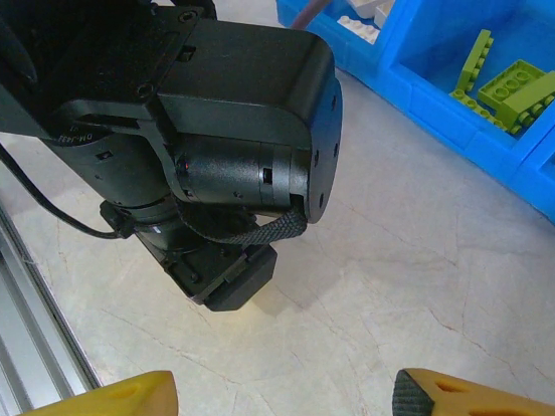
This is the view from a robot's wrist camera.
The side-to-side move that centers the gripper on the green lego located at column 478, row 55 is 7 inches to the right.
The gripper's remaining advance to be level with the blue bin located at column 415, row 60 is 13 inches.
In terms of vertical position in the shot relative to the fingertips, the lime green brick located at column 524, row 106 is further up.
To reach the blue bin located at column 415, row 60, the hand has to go right.
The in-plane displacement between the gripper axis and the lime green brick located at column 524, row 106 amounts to 8 inches to the right and 1 inch up.
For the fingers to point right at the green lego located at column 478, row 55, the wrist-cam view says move up.
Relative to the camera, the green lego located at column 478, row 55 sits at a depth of 15 inches.
